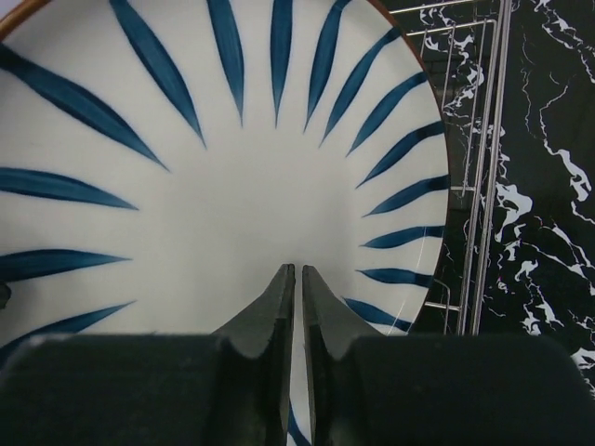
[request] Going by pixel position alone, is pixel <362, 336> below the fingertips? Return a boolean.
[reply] True.
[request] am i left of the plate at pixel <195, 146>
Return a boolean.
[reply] False
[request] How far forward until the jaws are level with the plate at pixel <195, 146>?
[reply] 1.9 cm.
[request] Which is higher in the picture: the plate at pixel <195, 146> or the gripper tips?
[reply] The plate at pixel <195, 146>.
